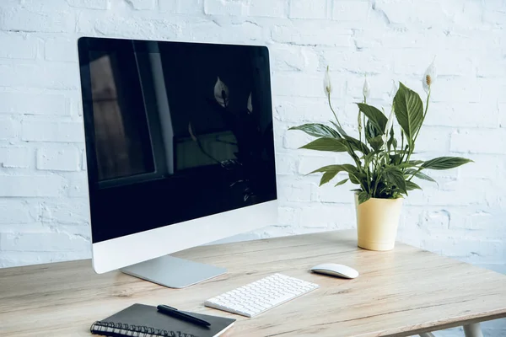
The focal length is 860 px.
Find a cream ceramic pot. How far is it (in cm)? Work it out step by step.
Location: (378, 222)
Edges: (372, 249), (383, 199)
Size in pixels = sqrt((383 - 372)^2 + (249 - 199)^2) = 51 px
Physical size: about 12.5 cm
Distance from the camera = focal length * physical size / size in pixels = 860 * 12.5 / 51 = 210.8 cm
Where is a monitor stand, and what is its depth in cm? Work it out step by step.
Location: (173, 271)
Edges: (120, 270), (223, 273)
Size in pixels = sqrt((223 - 120)^2 + (273 - 270)^2) = 103 px
Physical size: about 22.4 cm
Distance from the camera = focal length * physical size / size in pixels = 860 * 22.4 / 103 = 187.0 cm
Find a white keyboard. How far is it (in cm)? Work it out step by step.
Location: (261, 295)
Edges: (206, 306), (316, 284)
Size in pixels = sqrt((316 - 206)^2 + (306 - 284)^2) = 112 px
Physical size: about 22.6 cm
Distance from the camera = focal length * physical size / size in pixels = 860 * 22.6 / 112 = 173.5 cm
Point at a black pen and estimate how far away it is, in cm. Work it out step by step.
Location: (181, 315)
Edges: (156, 307), (210, 324)
Size in pixels = sqrt((210 - 156)^2 + (324 - 307)^2) = 57 px
Physical size: about 10.5 cm
Distance from the camera = focal length * physical size / size in pixels = 860 * 10.5 / 57 = 158.4 cm
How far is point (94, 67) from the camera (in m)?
1.640
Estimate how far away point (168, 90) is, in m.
1.781
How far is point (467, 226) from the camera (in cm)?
260.2
